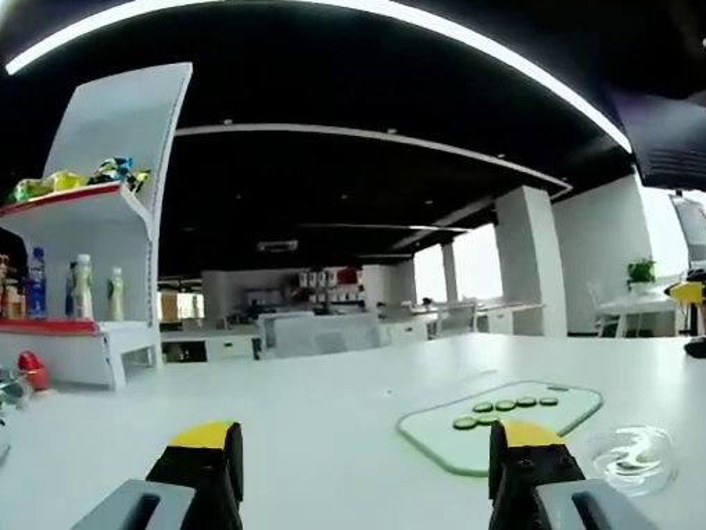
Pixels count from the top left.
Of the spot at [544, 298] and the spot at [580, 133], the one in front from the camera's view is the spot at [580, 133].
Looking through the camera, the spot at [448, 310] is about 2.81 m away.
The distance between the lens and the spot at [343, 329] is 1.21 m.
